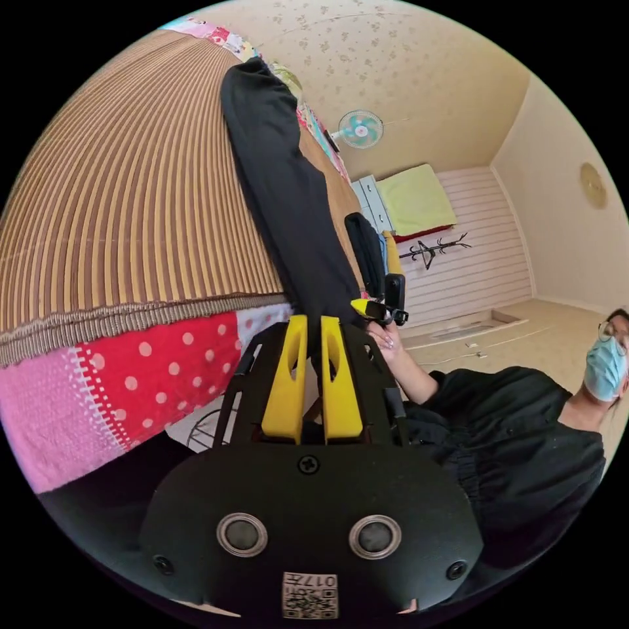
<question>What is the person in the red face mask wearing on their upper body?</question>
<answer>The face mask is light blue, not red, and the person is wearing a black top.</answer>
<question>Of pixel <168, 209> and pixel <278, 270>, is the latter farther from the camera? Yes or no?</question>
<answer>yes</answer>
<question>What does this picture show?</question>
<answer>It shows a fisheye view of a gripper handling black fabric on a striped mat in a room, with a person nearby.</answer>
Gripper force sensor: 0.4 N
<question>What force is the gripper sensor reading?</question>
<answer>The gripper force sensor reads 0.4 N.</answer>
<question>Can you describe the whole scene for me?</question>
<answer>A gripper with yellow fingers is at a long piece of black cloth lying on a brown striped mat, with pink and red bedding along the edge. A person in dark clothes and a face mask is beside it, holding another tool with yellow tips. Behind them are a fan, a yellow cloth over some furniture, and a dark rack near a striped wall.</answer>
